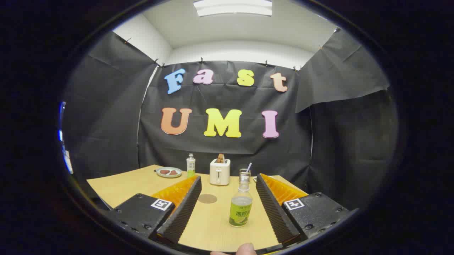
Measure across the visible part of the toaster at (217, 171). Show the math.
True size ≈ 12.0 cm
Opposite edges: (209, 171), (230, 172)
Size in pixels = √((230 − 209)² + (172 − 171)²) = 21 px
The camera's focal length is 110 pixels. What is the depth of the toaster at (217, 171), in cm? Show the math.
Depth = focal length × true size / size in pixels = 110 × 12.0 / 21 = 62.9 cm
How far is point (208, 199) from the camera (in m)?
0.426
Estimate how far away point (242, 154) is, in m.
0.956
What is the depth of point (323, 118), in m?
0.761
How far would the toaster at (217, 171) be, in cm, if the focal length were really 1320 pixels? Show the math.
Depth = focal length × true size / size in pixels = 1320 × 12.0 / 21 = 754.3 cm
